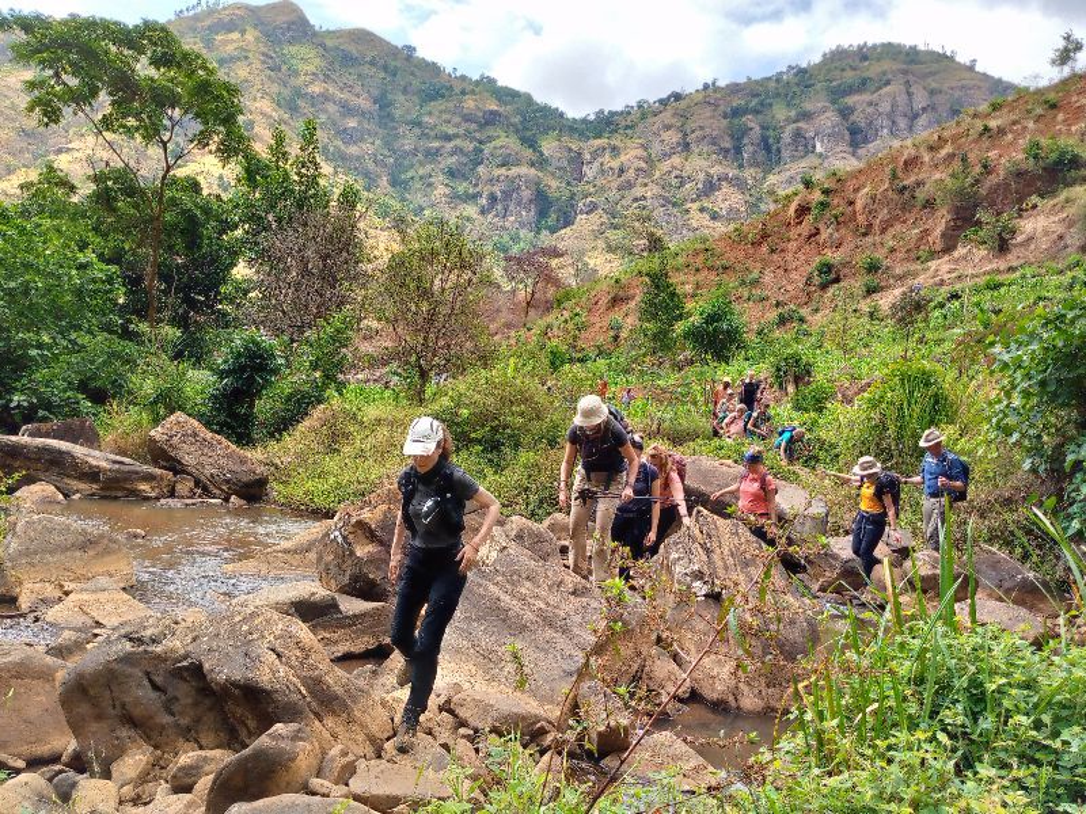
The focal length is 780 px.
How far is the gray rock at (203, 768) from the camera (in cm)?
400.8
